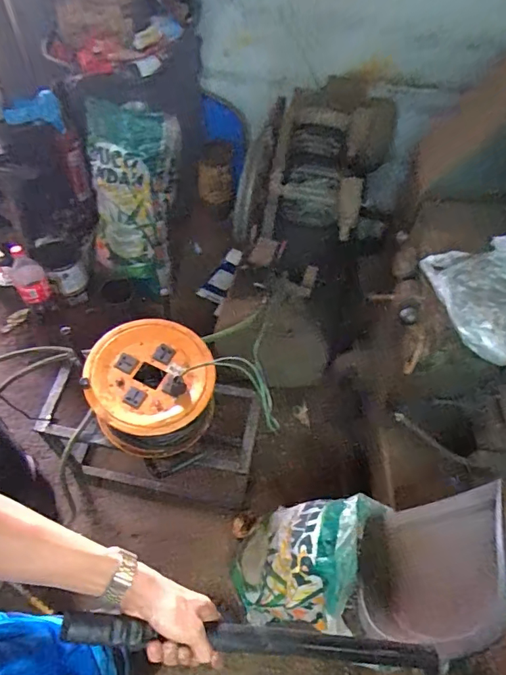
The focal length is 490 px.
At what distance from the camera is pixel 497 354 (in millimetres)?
814

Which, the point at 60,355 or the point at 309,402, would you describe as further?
the point at 309,402

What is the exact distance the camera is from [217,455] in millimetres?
1138

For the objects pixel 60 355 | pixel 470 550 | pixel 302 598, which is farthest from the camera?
pixel 60 355

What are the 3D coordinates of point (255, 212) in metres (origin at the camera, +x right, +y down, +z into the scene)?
(0.000, -0.335, 1.387)

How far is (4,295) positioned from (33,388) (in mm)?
469

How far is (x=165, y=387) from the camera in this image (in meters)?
1.048

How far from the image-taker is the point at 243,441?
1.139 metres

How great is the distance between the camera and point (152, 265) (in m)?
1.635

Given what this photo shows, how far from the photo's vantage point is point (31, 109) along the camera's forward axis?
4.983 ft

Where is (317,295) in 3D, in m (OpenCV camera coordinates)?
(0.154, -0.096, 1.238)

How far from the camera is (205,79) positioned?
6.210ft

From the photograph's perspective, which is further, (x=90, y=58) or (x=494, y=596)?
(x=90, y=58)

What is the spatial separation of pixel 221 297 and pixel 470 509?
121.8 cm

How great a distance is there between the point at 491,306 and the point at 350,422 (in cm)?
73.2

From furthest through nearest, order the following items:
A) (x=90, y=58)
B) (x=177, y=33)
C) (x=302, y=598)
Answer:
1. (x=177, y=33)
2. (x=90, y=58)
3. (x=302, y=598)

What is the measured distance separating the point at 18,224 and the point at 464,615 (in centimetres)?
161.9

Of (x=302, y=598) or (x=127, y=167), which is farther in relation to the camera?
(x=127, y=167)

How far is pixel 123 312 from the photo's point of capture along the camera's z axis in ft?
5.531

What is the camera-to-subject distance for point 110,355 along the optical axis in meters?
1.054

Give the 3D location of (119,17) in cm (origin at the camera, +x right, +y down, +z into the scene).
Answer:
(-37.0, -85.6, 139.7)

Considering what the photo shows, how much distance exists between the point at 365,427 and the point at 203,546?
602mm

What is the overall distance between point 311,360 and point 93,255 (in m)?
0.817
